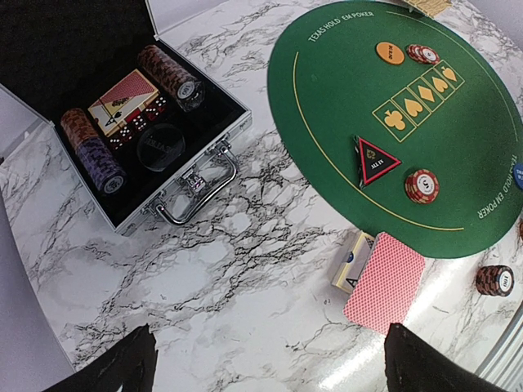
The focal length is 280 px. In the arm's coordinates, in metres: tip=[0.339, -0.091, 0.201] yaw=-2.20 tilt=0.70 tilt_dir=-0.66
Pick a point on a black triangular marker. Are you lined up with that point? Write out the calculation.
Black triangular marker: at (374, 160)
Where the gripper would land if lowered vertically: (265, 301)
Error right in the image: about 0.133 m
Error up in the image: about 0.156 m
Image right, in the arm's axes = (cos(yaw), sin(yaw)) = (cos(-2.20), sin(-2.20)) = (-0.589, -0.808)
Image up, in the arm's axes = (-sin(yaw), cos(yaw)) = (0.808, -0.589)
Move = error right * image right + error up * image up = 0.133 * (-0.589, -0.808) + 0.156 * (0.808, -0.589) = (0.048, -0.199) m
New position = tip + move = (0.339, -0.091) + (0.048, -0.199) = (0.387, -0.290) m
Length of the move = sqrt(0.048^2 + (-0.199)^2) = 0.205 m
Lined up (within 0.02 m)? 0.205 >= 0.02, so no
